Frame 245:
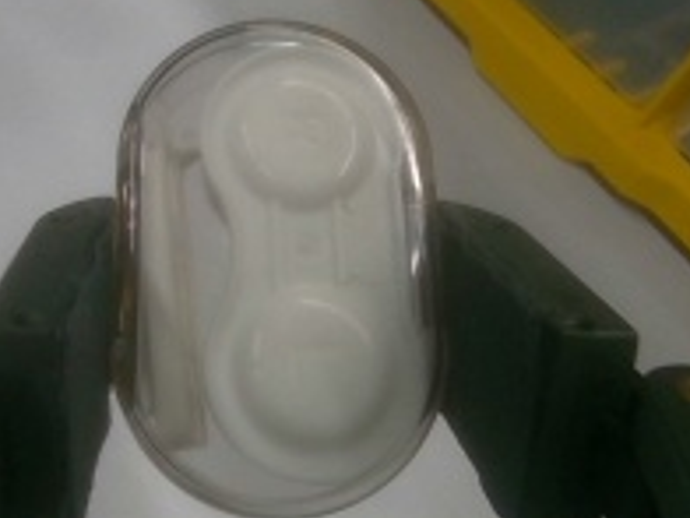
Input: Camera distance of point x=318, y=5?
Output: 30.1 centimeters.
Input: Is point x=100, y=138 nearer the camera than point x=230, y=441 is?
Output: No.
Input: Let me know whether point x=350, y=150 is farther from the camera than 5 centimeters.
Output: Yes.
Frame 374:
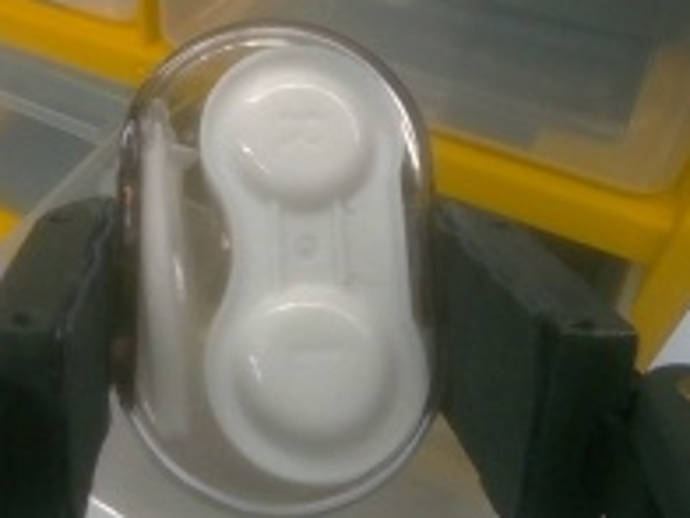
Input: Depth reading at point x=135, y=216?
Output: 8.5 centimeters.
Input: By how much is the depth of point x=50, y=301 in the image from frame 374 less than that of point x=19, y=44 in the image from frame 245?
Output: 18.7 centimeters.
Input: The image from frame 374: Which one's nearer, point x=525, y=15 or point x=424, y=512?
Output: Point x=525, y=15.
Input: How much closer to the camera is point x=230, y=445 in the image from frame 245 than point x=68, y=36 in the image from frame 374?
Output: 10.0 centimeters.
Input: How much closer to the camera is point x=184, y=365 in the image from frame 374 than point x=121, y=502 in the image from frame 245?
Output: 10.7 centimeters.
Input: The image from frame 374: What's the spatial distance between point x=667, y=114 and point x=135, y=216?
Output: 10.2 centimeters.
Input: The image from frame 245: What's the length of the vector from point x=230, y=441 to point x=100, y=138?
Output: 18.5 centimeters.
